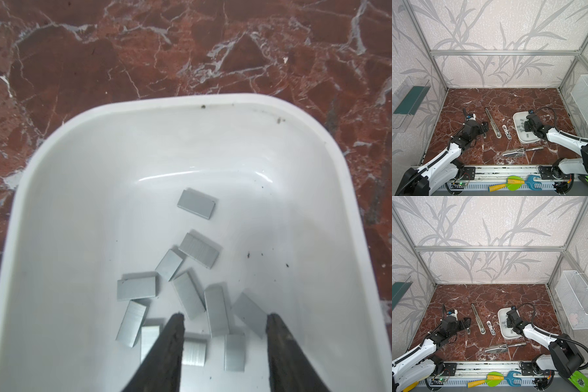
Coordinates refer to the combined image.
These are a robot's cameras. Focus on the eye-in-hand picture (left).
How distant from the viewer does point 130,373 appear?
0.482 feet

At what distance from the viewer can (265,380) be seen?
0.13 metres

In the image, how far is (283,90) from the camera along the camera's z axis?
190 mm

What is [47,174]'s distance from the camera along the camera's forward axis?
0.14 meters

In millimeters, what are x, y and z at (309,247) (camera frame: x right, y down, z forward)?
(77, 33, 139)

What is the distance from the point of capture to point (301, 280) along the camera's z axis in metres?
0.14

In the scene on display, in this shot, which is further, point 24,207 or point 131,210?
point 131,210

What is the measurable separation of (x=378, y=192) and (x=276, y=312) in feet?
0.38

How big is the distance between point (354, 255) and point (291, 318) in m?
0.07

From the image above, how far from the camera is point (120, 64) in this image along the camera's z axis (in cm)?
21.9

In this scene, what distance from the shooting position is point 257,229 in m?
0.16

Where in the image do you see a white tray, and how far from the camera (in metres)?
(188, 100), 0.121 metres

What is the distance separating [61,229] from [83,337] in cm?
6.6

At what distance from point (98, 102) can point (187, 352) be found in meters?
0.20

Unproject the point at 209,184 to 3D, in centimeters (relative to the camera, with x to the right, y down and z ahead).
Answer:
(1.1, -0.8, 17.0)

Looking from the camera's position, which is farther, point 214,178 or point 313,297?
point 214,178

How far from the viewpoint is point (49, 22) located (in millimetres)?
245
